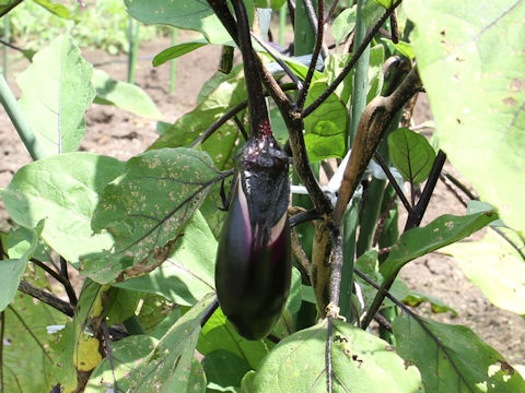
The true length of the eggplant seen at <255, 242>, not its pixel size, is 4.8 inches.
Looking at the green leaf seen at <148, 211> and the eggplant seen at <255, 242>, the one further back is the green leaf.
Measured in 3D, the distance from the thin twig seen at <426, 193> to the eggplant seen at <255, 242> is 11.6 inches.
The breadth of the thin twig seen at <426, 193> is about 0.3 inches.
